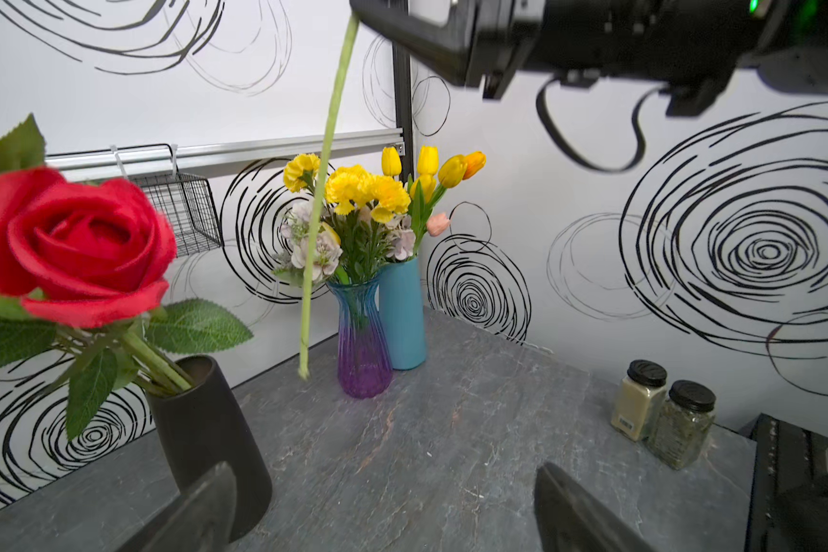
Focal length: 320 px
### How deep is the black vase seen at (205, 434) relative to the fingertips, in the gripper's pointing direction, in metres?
Approx. 0.175 metres.

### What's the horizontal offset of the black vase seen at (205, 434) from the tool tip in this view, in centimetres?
Approximately 18.9 centimetres to the left.

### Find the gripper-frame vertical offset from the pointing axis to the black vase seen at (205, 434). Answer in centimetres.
It's 19.0 centimetres down.

